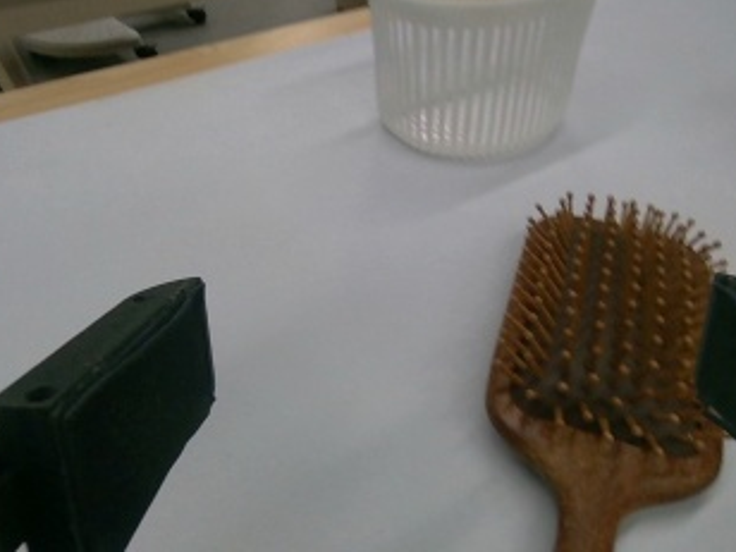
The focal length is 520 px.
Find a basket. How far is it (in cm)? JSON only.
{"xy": [479, 37], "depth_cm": 25.4}
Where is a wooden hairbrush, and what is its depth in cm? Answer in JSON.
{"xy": [593, 407], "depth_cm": 17.6}
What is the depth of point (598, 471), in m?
0.17
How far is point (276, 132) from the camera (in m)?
0.34
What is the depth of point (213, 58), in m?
0.45
